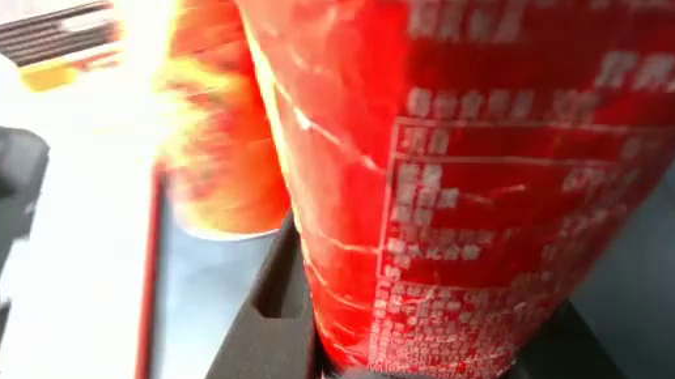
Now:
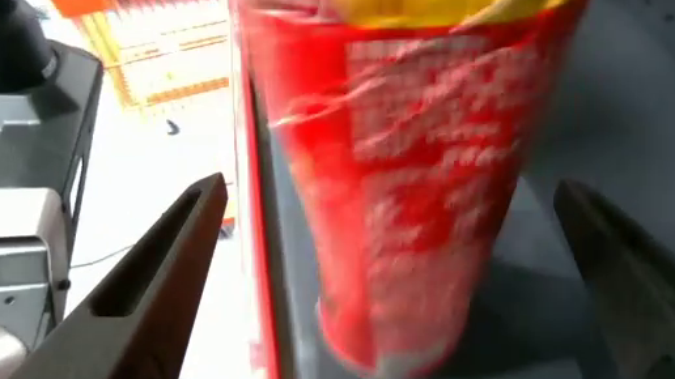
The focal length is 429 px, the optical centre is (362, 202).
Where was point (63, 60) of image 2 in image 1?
[8, 143]
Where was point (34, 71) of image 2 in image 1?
out of view
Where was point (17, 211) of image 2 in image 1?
out of view
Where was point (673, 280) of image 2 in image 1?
on the gripper
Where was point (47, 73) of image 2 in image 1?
out of view
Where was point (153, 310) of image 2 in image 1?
on the gripper
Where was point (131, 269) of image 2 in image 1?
on the gripper
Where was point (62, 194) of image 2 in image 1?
out of view
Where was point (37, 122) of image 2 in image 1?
out of view
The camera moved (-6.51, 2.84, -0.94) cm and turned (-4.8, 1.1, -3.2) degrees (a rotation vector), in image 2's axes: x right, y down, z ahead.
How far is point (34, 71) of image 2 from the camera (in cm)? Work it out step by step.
Match in image 1: out of view, so can't triangulate
Estimated depth: about 39.8 cm
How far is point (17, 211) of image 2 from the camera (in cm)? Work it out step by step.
Match in image 1: out of view, so can't triangulate
Estimated depth: about 33.7 cm
